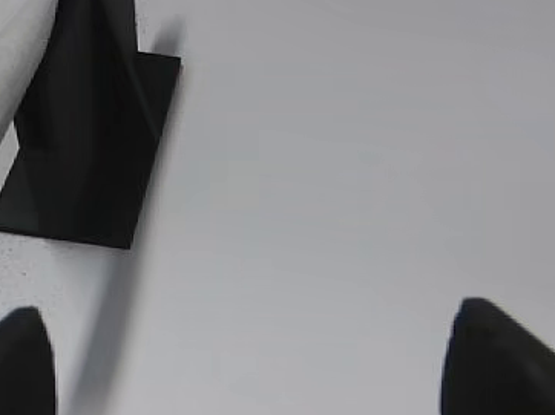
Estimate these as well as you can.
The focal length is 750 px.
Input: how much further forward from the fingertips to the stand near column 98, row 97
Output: 11.7 inches
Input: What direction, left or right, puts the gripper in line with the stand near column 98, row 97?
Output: left
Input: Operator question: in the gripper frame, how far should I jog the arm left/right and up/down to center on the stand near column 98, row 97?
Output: left: 3.1 inches / down: 1.6 inches
